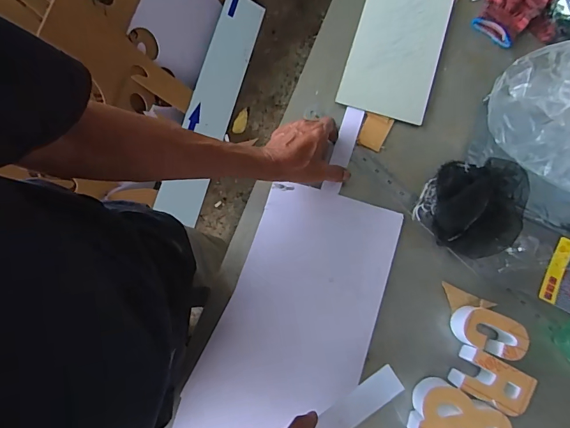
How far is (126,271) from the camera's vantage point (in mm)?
351

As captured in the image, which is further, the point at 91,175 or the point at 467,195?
the point at 467,195

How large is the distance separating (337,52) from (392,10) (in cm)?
11.9

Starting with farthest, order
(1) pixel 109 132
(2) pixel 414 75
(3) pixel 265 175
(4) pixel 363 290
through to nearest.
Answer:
(2) pixel 414 75, (4) pixel 363 290, (3) pixel 265 175, (1) pixel 109 132

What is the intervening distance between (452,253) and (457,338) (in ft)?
0.39

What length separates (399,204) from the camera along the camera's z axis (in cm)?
57.2

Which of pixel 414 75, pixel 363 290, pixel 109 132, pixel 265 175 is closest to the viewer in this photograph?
pixel 109 132

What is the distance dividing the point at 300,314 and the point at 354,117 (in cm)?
31.4

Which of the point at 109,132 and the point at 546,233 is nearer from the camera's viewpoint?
the point at 109,132

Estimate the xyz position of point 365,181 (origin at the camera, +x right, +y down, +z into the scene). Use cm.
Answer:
(12.3, -5.0, 58.4)

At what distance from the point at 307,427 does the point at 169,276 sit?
24.3cm

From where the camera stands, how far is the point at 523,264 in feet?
1.78

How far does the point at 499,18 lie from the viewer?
0.63 m

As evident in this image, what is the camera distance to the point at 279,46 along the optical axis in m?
1.47

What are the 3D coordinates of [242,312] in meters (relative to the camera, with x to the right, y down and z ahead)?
(-0.065, 0.149, 0.579)

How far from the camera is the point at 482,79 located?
60.7cm

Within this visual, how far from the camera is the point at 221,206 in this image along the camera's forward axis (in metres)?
1.35

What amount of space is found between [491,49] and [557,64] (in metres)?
0.14

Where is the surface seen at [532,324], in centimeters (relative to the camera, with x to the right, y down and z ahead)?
(35.1, 15.7, 54.0)

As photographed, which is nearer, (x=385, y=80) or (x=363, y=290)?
(x=363, y=290)

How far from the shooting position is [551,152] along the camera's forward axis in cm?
53.4

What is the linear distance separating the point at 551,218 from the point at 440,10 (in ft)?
1.23

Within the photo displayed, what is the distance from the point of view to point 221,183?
1372 millimetres
